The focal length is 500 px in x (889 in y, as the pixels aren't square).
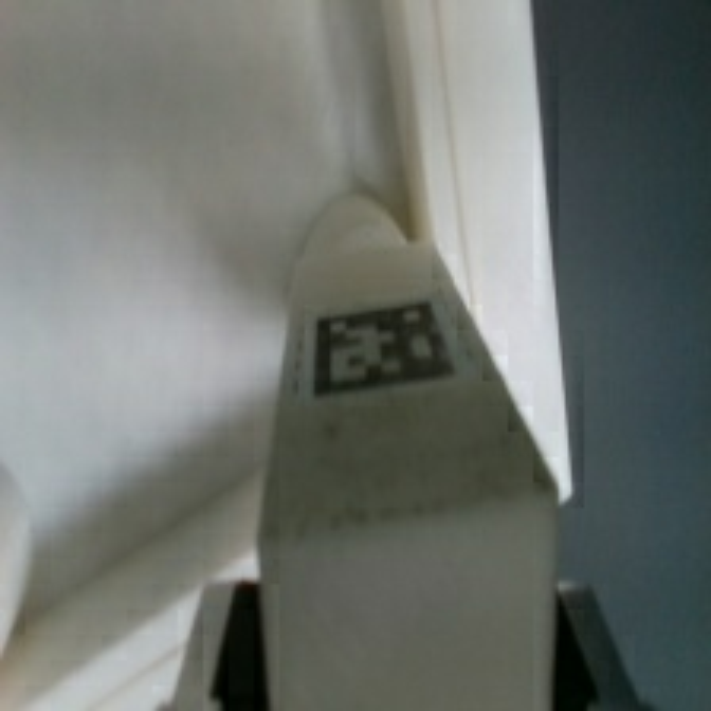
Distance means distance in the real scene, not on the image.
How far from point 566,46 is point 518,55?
0.040m

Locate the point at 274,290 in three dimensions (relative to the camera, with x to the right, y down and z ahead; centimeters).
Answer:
(-2.4, -0.9, 14.0)

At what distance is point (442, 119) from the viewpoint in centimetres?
11.2

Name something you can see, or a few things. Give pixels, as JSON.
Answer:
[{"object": "leg", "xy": [398, 509]}]

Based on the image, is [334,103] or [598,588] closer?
[334,103]

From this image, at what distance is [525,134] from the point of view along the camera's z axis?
11.5cm

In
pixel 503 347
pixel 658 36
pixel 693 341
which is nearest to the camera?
pixel 503 347

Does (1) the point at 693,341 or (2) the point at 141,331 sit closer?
(2) the point at 141,331

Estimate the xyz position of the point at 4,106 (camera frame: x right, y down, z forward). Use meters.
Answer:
(-0.086, -0.033, 0.121)

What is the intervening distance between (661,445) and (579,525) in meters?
0.032

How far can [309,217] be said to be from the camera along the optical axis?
13.7 cm

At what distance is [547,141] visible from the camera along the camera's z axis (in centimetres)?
14.7

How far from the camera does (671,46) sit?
0.483 ft

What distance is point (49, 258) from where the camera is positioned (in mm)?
129

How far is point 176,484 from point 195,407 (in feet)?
0.048

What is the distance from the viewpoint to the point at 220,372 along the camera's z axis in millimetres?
142

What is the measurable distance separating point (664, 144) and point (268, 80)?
0.390 ft

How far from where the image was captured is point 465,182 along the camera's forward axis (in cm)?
11.6
